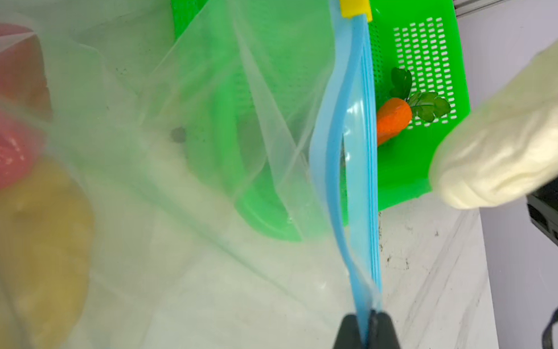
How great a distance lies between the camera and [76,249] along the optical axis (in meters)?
0.258

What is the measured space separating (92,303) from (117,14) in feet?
0.567

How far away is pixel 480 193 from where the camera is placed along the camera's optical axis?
16.3cm

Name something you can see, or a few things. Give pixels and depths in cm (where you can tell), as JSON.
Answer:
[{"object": "radish", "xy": [535, 120], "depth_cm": 14.6}, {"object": "zipper", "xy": [345, 113], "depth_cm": 10.7}, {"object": "bag", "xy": [210, 90]}, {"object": "carrot", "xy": [394, 120], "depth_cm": 43.6}]

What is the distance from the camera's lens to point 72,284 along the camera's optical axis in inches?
9.99

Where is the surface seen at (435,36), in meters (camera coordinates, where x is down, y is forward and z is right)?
(-0.172, 0.467, 0.207)

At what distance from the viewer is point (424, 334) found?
515mm

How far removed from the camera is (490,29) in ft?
2.307

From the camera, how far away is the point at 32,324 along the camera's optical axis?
0.241 m

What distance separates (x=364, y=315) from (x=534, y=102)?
0.404 feet

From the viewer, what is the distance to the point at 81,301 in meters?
0.261

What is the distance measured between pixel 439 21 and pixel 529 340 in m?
0.614

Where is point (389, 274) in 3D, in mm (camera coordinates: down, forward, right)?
(114, 472, 137)

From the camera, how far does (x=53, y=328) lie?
24.8 centimetres
